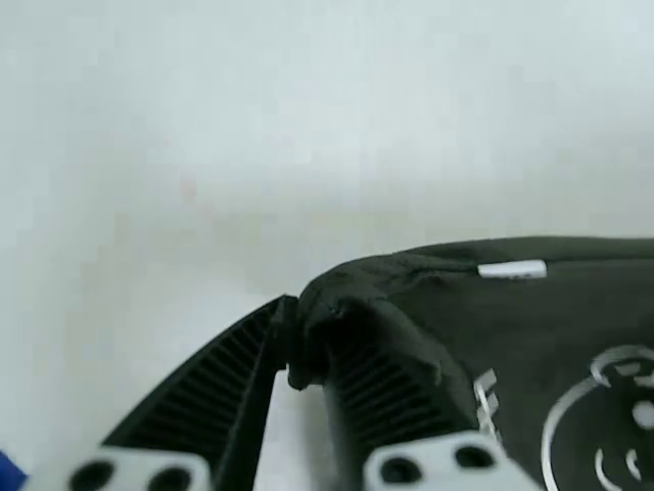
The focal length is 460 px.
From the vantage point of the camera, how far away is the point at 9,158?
1.053 ft

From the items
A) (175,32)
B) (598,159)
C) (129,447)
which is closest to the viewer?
(129,447)

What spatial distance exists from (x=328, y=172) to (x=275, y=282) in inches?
2.78

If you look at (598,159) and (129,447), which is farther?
(598,159)

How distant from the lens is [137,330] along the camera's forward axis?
272mm

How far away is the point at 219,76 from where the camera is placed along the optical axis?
30.0 centimetres

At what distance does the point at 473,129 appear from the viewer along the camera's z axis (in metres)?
0.255

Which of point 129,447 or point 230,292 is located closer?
point 129,447

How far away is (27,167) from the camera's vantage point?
1.036ft

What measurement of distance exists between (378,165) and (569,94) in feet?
0.356

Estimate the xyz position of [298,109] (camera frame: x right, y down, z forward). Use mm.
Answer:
(-17, -83, 281)

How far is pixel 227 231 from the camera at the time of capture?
0.273 metres

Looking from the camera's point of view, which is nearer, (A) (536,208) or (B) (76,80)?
(A) (536,208)

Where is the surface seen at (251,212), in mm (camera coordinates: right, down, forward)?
(-45, -20, 272)

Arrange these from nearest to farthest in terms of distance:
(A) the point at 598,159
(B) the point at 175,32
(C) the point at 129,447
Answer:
(C) the point at 129,447
(A) the point at 598,159
(B) the point at 175,32

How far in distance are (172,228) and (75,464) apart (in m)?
0.221

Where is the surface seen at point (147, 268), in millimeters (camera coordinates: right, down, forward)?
(-108, 14, 279)

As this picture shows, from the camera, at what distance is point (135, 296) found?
27.7 cm

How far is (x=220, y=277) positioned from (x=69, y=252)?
105 mm

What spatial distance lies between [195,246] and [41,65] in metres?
0.193

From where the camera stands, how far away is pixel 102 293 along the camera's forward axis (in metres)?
0.282

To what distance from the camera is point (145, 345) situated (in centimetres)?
26.9

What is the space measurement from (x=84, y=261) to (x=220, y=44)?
165mm
